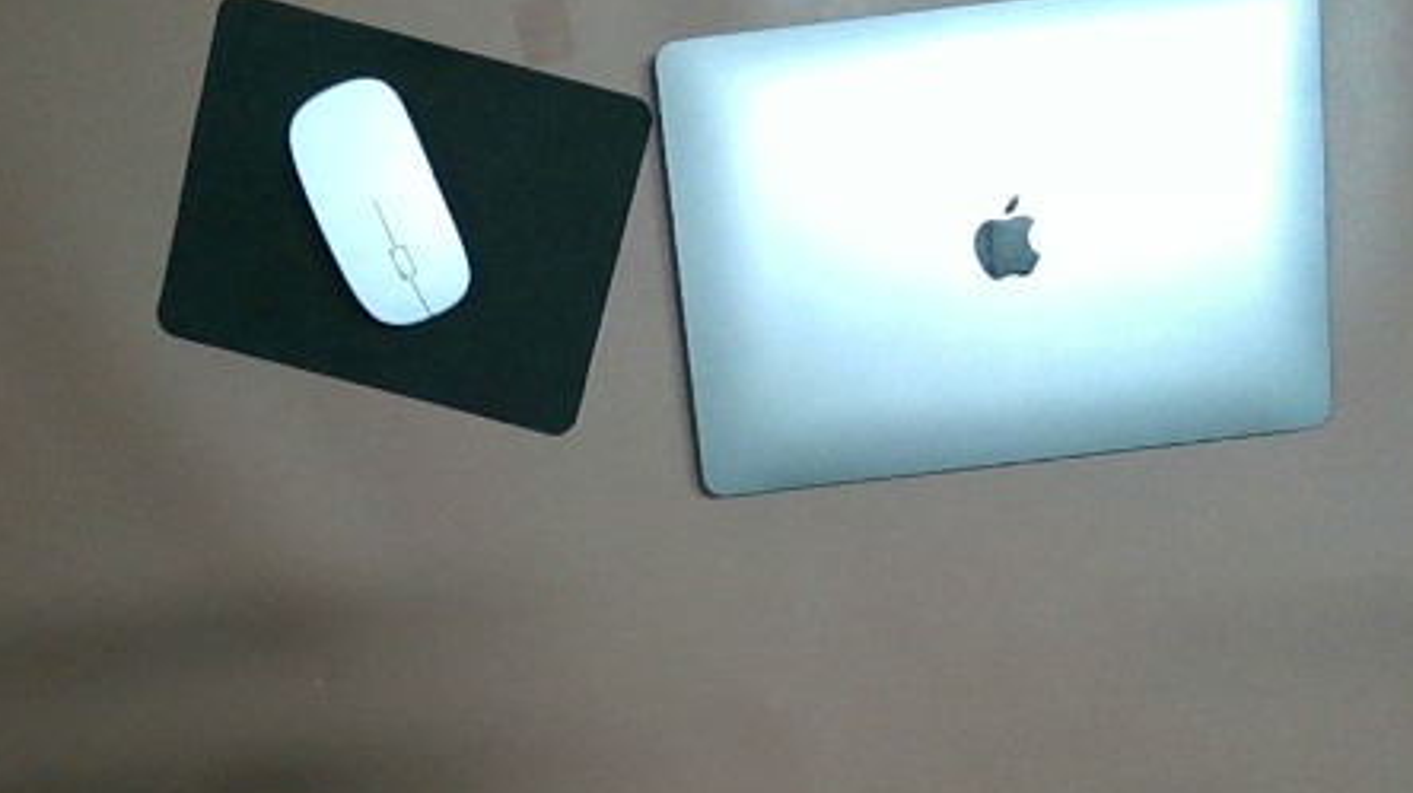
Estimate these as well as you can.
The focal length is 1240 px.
the silver-grey laptop physical width (inches): 8
the silver-grey laptop actual length (inches): 12
